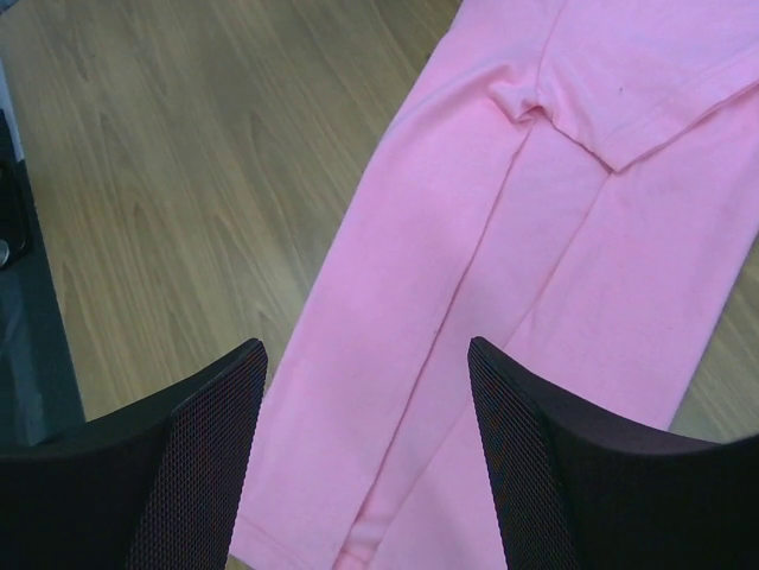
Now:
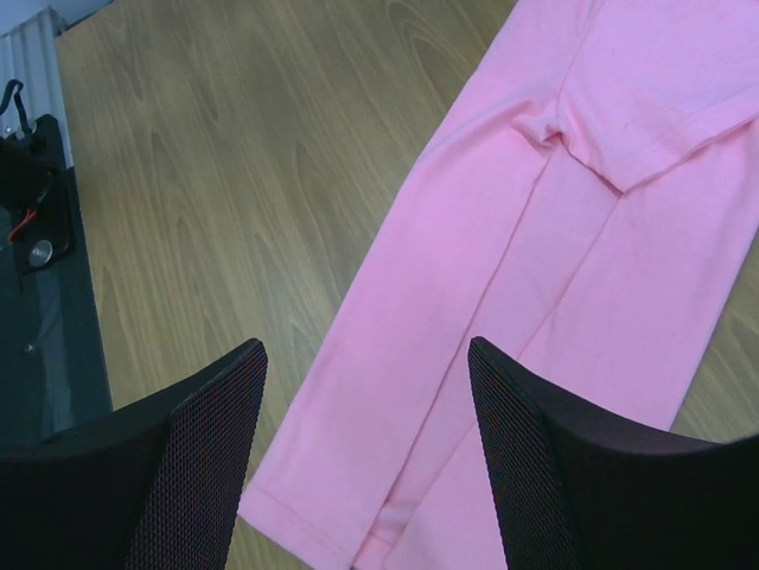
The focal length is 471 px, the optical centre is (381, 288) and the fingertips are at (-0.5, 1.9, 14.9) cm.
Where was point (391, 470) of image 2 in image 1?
[363, 484]
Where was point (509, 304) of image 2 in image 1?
[486, 296]
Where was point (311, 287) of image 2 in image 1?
[275, 268]
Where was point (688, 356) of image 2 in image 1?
[687, 352]
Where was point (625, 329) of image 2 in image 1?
[617, 322]
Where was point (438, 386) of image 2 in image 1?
[411, 389]
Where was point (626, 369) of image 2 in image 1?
[618, 366]
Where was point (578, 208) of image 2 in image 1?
[564, 188]
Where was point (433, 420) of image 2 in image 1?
[405, 429]
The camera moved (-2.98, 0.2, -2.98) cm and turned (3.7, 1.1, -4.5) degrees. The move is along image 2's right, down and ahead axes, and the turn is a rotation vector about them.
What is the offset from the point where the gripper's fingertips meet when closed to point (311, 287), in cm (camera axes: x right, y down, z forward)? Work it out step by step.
Match in image 1: (275, 268)
Lens distortion: small
Without the rotation = (275, 268) rotated by (-3.7, -1.1, 4.5) degrees = (266, 290)
Parallax in x = 266 - 311 = -45 px
Pixels from centre = 266 - 381 = -115 px
Depth = (focal length * move right - pixels from centre * move ahead) / parallax = (471 * (-2.98) - (-115) * (-2.98)) / (-45) = (-1403.58 - 342.7) / (-45) = -1746.28 / (-45) = 38.8 cm
Right of the camera = (x - centre x) * depth / focal length = (311 - 381) * 38.8 / 471 = -5.8 cm
Down from the camera = (y - centre y) * depth / focal length = (287 - 288) * 38.8 / 471 = -0.1 cm
Offset = (right, down, depth) - fingertips = (-5.8, -0.1, 38.8) - (-0.5, 1.9, 14.9) = (-5.3, -2.0, 23.9) cm
Between the fingers? no
